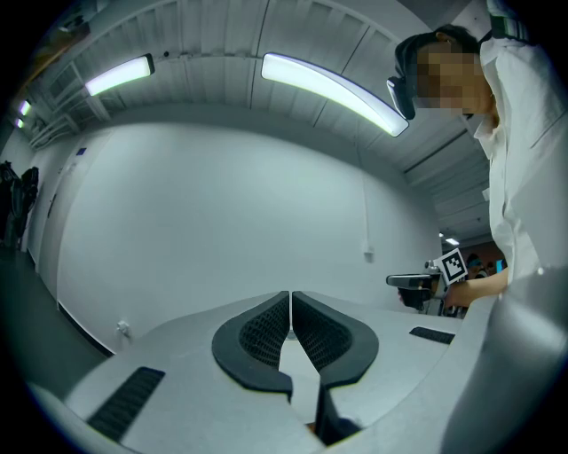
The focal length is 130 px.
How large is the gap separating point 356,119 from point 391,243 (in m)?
1.373

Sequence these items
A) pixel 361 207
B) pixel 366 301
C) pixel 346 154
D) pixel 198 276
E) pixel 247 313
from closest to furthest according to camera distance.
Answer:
pixel 247 313 < pixel 198 276 < pixel 366 301 < pixel 361 207 < pixel 346 154

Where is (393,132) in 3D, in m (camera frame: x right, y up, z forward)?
(0.919, 0.829, 0.853)

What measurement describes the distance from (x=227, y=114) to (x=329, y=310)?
1672 mm

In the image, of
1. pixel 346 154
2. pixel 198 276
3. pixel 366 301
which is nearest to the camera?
pixel 198 276

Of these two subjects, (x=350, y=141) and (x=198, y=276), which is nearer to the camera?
(x=198, y=276)

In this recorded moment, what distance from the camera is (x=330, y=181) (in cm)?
112.8

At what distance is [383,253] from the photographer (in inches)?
43.12

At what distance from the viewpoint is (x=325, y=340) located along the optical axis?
0.216ft

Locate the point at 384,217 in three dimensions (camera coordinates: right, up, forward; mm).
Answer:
(992, 94, 1218)

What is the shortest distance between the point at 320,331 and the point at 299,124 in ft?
5.498

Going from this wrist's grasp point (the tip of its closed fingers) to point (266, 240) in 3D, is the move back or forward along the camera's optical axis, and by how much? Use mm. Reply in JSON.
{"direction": "forward", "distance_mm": 740}

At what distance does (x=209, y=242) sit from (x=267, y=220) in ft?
1.310

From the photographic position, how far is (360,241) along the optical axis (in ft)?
3.443

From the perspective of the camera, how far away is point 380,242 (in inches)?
43.81

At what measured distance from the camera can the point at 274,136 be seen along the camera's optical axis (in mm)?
1107

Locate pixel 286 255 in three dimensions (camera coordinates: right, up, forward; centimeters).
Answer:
(-1.7, -18.9, 85.8)

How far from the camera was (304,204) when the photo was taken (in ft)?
3.258

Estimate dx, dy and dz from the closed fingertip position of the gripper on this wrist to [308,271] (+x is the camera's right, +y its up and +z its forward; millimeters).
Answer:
(123, -250, 758)

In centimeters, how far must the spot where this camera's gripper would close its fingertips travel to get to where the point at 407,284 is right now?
28.3

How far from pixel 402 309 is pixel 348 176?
150.0cm

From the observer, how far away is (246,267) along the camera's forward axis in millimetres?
774

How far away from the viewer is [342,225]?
103.6cm

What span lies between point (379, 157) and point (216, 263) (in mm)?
2201

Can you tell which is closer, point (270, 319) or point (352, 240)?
point (270, 319)

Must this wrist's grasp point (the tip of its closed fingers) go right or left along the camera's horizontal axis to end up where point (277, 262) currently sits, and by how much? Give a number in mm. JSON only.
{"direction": "left", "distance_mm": 80}

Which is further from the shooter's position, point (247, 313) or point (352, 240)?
point (352, 240)
